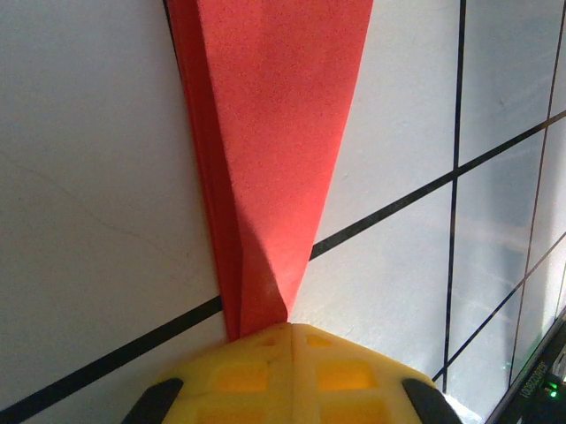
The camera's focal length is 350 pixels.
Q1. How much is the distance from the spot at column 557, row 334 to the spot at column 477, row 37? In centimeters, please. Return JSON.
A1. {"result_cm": 33.5}

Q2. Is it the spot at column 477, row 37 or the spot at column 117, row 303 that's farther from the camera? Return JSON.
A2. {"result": "spot at column 477, row 37"}

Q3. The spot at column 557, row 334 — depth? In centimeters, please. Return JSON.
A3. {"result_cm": 33.0}

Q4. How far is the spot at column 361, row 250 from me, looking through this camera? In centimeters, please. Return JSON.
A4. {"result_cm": 10.8}

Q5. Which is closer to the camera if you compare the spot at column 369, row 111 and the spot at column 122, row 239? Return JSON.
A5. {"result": "spot at column 122, row 239"}

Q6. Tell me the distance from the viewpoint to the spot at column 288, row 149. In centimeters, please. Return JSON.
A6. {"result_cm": 7.8}

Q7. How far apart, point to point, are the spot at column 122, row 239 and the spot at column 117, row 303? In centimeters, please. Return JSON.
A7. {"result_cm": 1.2}

